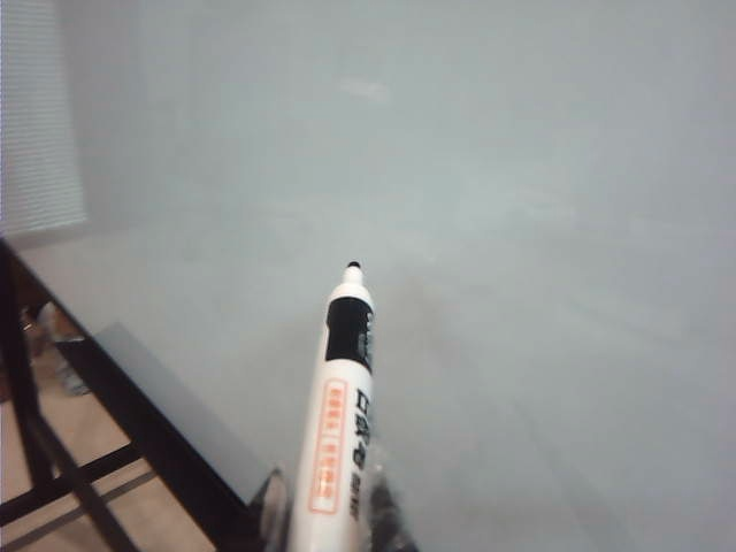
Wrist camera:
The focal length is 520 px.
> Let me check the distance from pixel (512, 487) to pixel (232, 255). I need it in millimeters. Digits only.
222
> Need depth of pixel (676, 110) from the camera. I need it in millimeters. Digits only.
156
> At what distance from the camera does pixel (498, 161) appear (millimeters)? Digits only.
200
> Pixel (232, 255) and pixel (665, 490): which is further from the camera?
pixel (232, 255)
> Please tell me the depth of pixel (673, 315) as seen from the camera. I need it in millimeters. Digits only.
168
